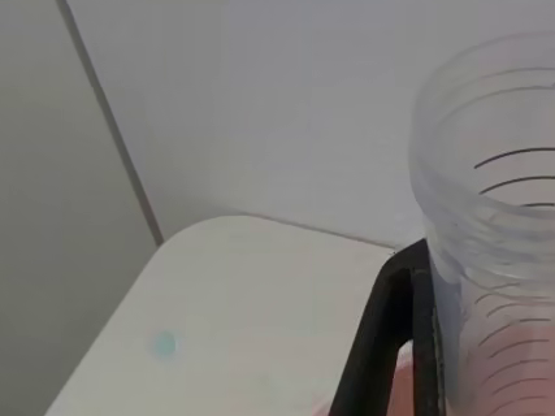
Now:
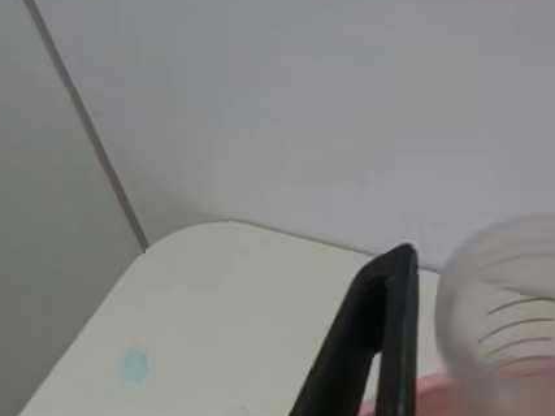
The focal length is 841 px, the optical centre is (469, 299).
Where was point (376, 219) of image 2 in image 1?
[388, 208]
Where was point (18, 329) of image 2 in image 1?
[25, 321]
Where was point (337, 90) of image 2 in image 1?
[351, 95]
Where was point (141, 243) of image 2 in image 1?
[156, 238]
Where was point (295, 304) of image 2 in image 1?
[308, 289]
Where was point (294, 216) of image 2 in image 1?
[304, 209]
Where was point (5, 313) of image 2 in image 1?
[14, 306]
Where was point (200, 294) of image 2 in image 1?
[220, 281]
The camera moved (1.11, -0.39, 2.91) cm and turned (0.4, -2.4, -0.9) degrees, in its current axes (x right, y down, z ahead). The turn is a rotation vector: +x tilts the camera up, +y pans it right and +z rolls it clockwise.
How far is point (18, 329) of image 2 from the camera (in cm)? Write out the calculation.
Match in image 1: (25, 321)
Lens distortion: small
Without the rotation = (25, 321) rotated by (-0.4, 2.4, 0.9) degrees = (69, 320)
Shift in x = 69 - 18 = 51 px
Pixels from centre = 69 - 469 = -400 px
Depth = (focal length * move right - pixels from centre * move ahead) / shift = (841 * 1.11 - (-400) * 2.91) / 51 = (933.51 - (-1164)) / 51 = 2097.51 / 51 = 41.1 cm
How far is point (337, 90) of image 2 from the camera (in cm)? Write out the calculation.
Match in image 1: (351, 95)
Lens distortion: small
Without the rotation = (351, 95) rotated by (-0.4, 2.4, 0.9) degrees = (390, 101)
Shift in x = 390 - 337 = 53 px
Pixels from centre = 390 - 469 = -79 px
Depth = (focal length * move right - pixels from centre * move ahead) / shift = (841 * 1.11 - (-79) * 2.91) / 53 = (933.51 - (-229.89)) / 53 = 1163.4 / 53 = 22.0 cm
